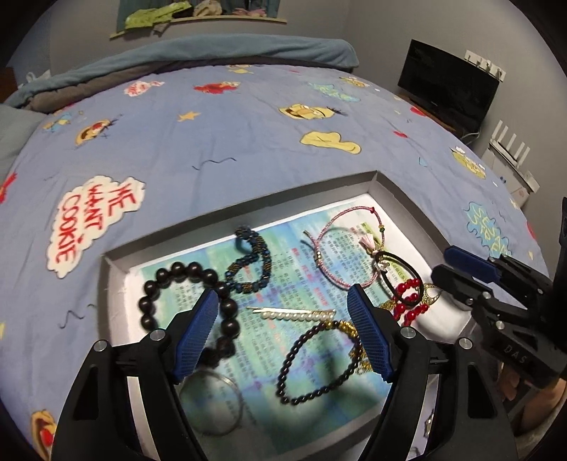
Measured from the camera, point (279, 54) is 29.1 in away.
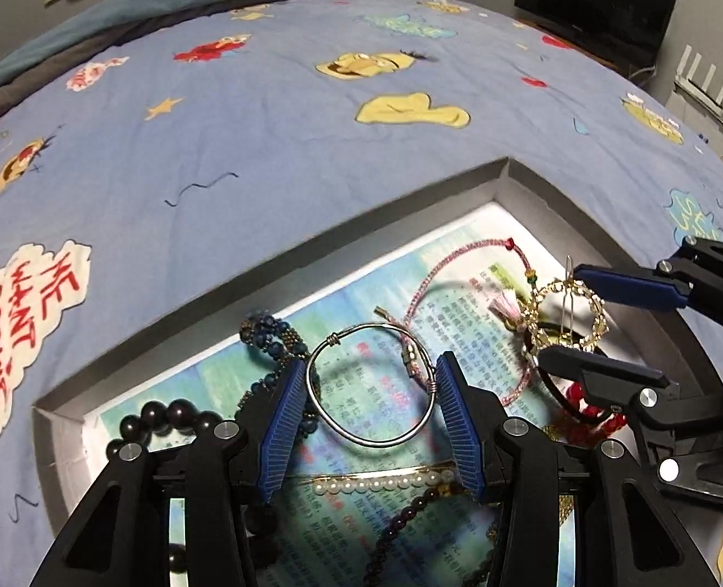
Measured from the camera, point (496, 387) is 5.5 in away.
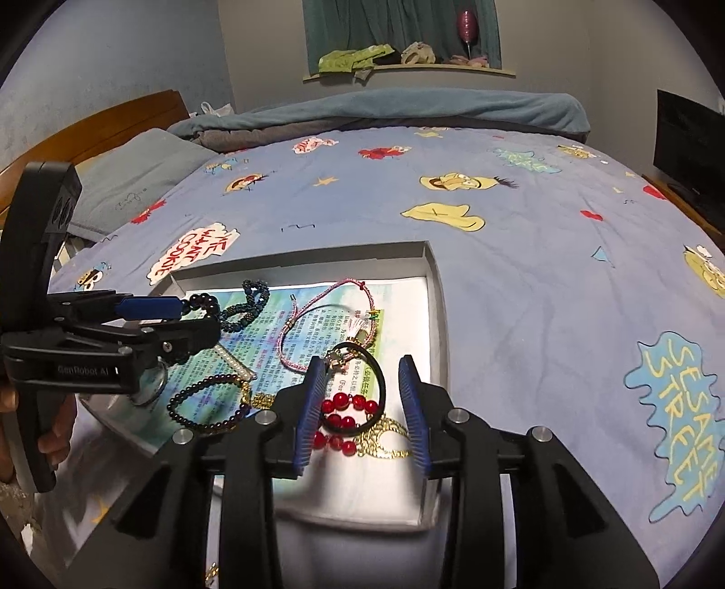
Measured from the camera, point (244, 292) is 10.3 in away.
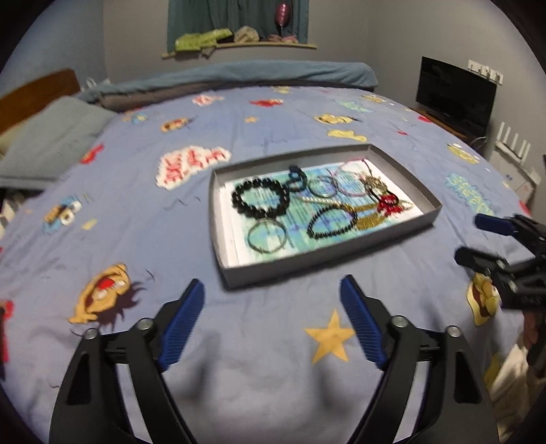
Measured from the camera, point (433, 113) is 44.4 in away.
